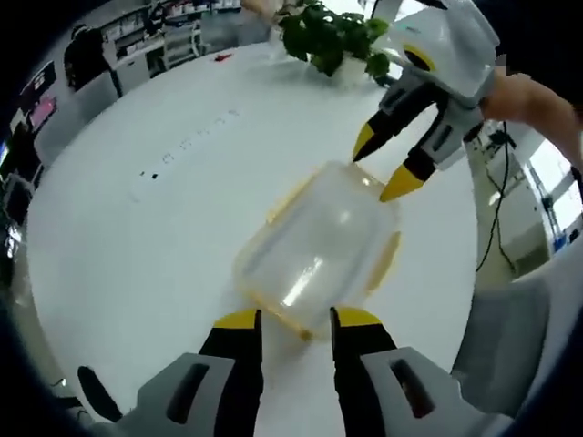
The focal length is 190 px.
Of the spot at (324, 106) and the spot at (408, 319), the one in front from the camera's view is the spot at (408, 319).
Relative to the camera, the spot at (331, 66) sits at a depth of 43 cm.
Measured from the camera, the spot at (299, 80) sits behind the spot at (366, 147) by 28 cm.
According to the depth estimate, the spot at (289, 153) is 31 cm from the camera.
